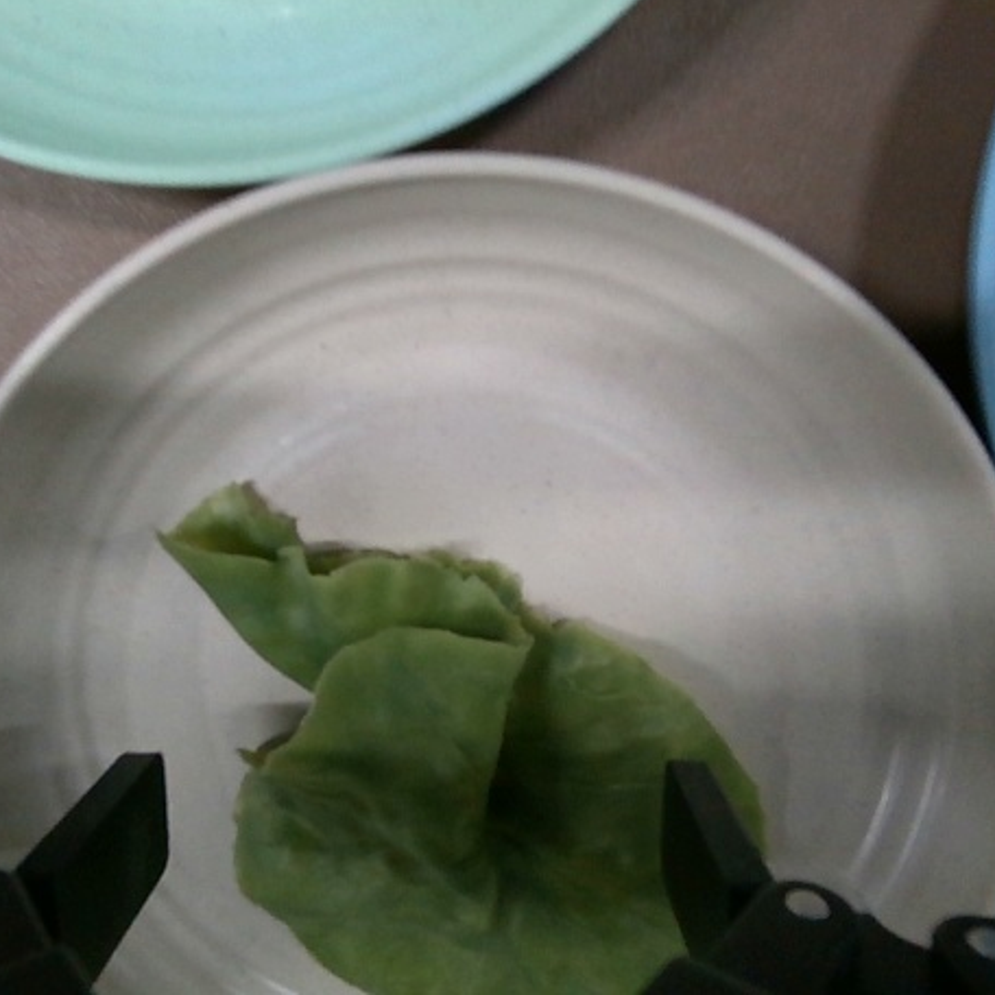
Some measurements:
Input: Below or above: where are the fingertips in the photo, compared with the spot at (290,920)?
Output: The fingertips appear above the spot at (290,920) in the photo.
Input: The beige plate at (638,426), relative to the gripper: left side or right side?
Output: Right, judging by the image.
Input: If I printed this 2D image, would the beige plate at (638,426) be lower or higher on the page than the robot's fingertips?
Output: The beige plate at (638,426) is higher in the 2D image.
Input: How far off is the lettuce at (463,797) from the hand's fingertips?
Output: The gap is 0.7 in.
